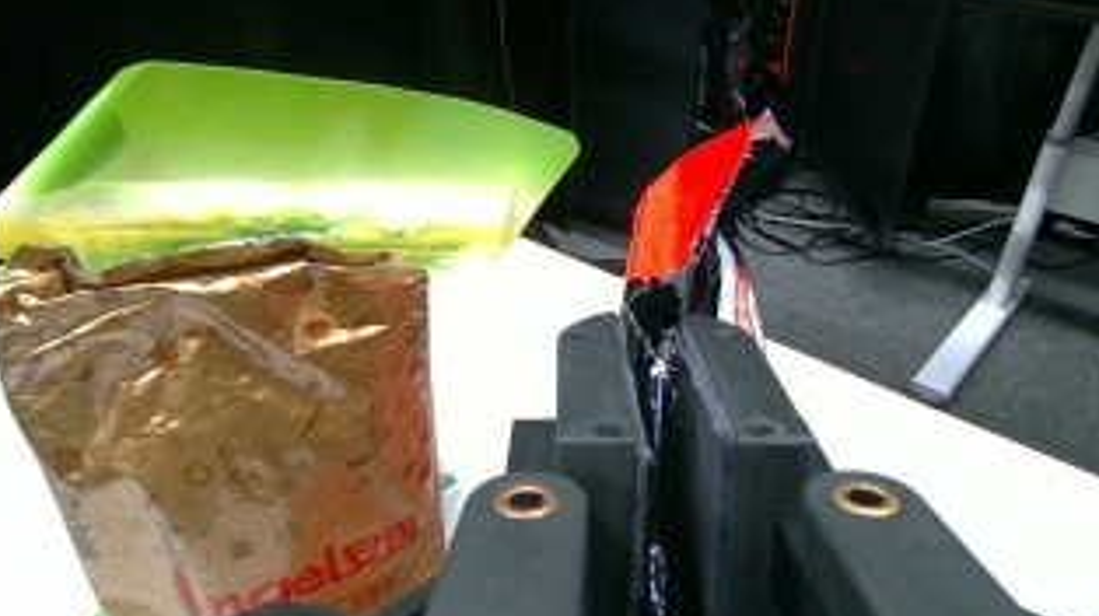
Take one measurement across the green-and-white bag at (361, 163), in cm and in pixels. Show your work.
Actual span: about 14.8 cm
Edge pixels: (29, 167), (571, 161)
Apparent span = sqrt((571 - 29)^2 + (167 - 161)^2) = 542 px
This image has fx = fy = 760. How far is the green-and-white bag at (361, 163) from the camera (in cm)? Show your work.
Depth = focal length * actual span / apparent span = 760 * 14.8 / 542 = 20.8 cm
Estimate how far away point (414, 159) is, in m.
0.230
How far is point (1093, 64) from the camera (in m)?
1.260
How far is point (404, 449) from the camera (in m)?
0.188
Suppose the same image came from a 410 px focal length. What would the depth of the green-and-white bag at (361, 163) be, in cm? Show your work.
Depth = focal length * actual span / apparent span = 410 * 14.8 / 542 = 11.2 cm
